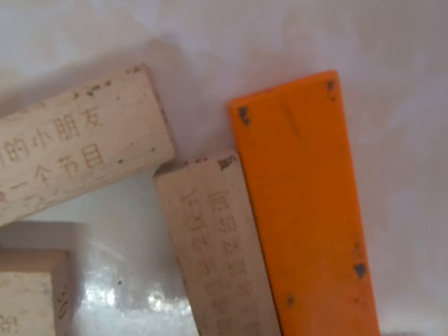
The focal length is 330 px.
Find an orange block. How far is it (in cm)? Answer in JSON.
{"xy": [305, 220], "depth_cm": 9.4}
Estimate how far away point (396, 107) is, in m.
0.10
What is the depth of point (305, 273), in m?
0.10
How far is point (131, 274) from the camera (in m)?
0.11
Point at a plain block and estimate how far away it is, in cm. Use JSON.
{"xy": [218, 267], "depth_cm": 9.7}
